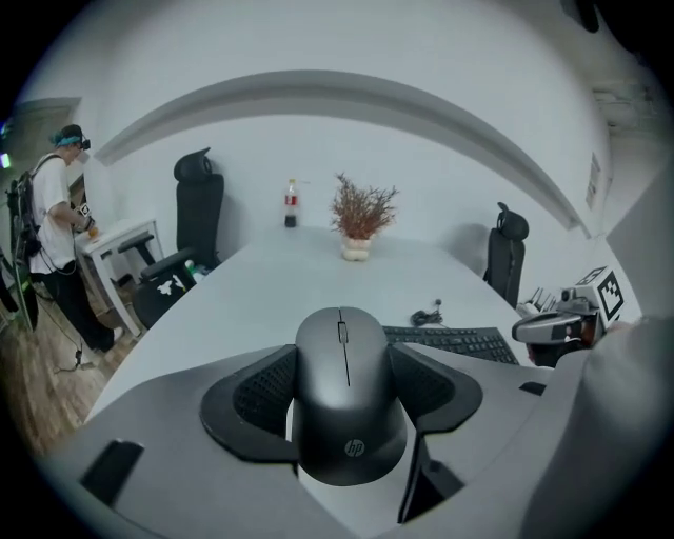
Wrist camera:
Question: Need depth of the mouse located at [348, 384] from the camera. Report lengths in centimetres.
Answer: 7.7

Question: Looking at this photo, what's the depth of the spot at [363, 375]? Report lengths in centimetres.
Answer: 8.1

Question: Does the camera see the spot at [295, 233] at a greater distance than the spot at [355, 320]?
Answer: yes

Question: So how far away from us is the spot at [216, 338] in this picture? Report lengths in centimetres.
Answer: 22.1

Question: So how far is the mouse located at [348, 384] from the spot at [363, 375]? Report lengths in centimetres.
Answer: 1.1

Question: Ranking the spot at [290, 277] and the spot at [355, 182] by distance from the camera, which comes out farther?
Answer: spot at [355, 182]

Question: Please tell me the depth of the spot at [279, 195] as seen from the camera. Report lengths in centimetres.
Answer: 77.2

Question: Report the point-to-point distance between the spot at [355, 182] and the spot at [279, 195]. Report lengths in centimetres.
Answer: 40.3

